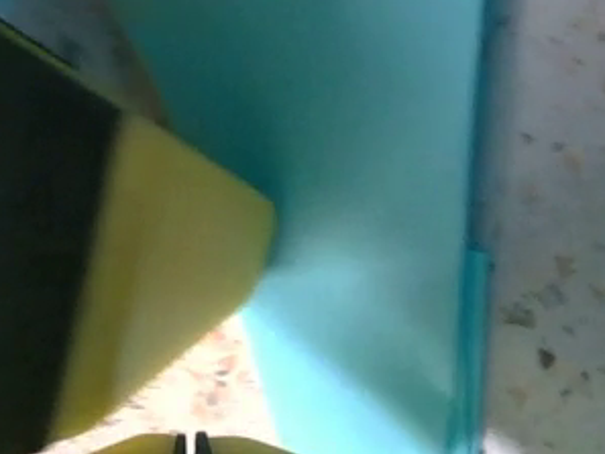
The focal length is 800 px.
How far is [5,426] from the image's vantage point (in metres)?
0.077

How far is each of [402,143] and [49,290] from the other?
4.7 centimetres

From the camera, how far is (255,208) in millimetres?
103

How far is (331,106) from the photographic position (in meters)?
0.104

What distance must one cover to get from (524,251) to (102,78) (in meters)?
0.067

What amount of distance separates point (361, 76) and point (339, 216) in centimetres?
1.9

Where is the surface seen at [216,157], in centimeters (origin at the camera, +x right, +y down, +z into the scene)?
(-1.2, -1.0, 11.5)

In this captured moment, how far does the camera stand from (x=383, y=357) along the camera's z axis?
0.360 ft

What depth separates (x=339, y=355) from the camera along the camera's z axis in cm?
11.3

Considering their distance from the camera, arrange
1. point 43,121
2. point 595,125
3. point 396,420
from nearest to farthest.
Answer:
point 43,121 < point 595,125 < point 396,420

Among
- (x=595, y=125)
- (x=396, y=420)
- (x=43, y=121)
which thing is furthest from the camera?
(x=396, y=420)

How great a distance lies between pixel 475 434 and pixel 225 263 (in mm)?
39

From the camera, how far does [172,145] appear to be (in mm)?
80

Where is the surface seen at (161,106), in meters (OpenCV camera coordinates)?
(-0.021, -0.018, 0.118)

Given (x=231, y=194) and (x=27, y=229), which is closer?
(x=27, y=229)

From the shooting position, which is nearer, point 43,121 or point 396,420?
point 43,121

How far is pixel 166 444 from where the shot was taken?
8.5cm

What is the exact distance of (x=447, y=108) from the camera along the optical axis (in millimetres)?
97

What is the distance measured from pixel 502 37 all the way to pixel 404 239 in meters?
0.027

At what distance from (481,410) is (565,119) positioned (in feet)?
0.125

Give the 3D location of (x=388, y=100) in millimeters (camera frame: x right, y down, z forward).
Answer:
(10, -16, 100)

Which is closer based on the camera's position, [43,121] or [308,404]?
[43,121]

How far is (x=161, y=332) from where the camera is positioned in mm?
89
